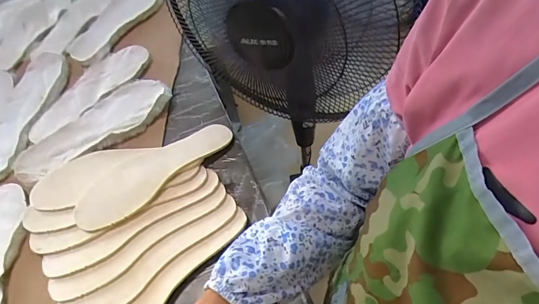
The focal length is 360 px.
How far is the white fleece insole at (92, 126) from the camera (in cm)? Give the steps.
Edges: (18, 180), (167, 87)
True size: about 32.0 cm
Apparent size = sqrt((167 - 18)^2 + (180 - 87)^2) = 176 px
Distance = focal length * true size / apparent size = 360 * 32.0 / 176 = 65.5 cm
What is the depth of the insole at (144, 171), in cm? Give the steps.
Edges: (78, 227), (218, 124)
True size: about 29.0 cm
Apparent size = sqrt((218 - 78)^2 + (227 - 124)^2) = 174 px
Distance = focal length * true size / apparent size = 360 * 29.0 / 174 = 60.0 cm
